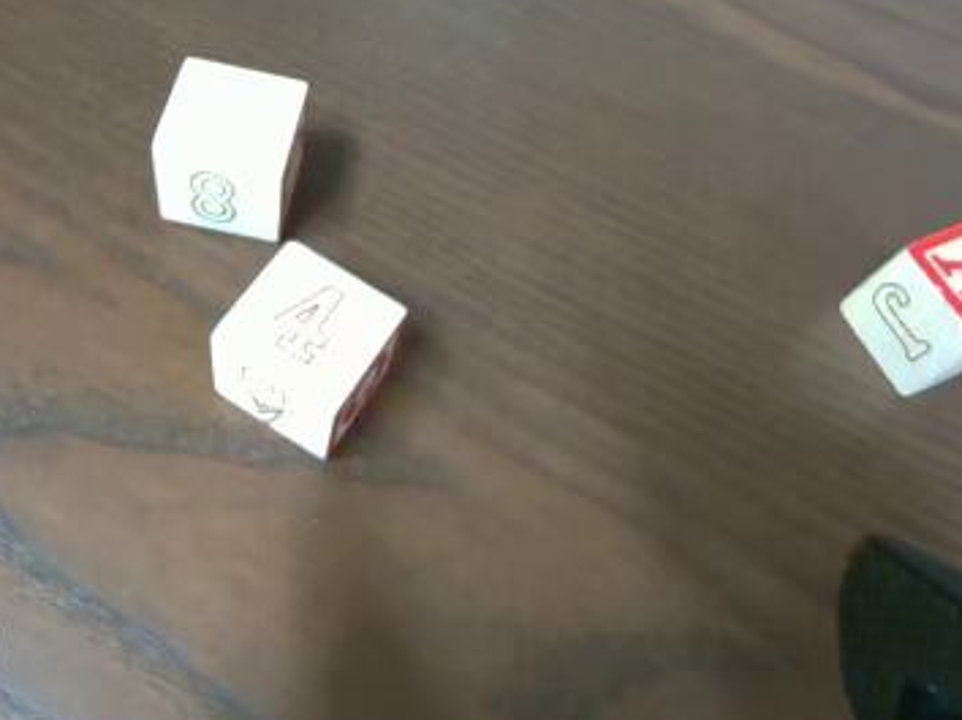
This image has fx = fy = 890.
What's the fingertip-to-target distance if the target is the white block @ <226, 150>? Round it. 13 cm
